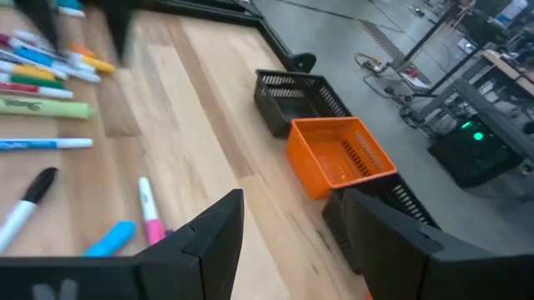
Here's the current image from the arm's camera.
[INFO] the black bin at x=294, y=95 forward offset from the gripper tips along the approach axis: 42.2 cm.
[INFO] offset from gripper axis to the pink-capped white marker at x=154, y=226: 12.0 cm to the left, then 10.3 cm down.
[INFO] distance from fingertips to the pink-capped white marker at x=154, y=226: 19.9 cm.
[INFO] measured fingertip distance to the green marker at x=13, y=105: 32.2 cm.
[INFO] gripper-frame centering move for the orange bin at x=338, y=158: 10.8 cm to the right, then 11.7 cm down.
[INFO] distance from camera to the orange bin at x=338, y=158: 45.8 cm.
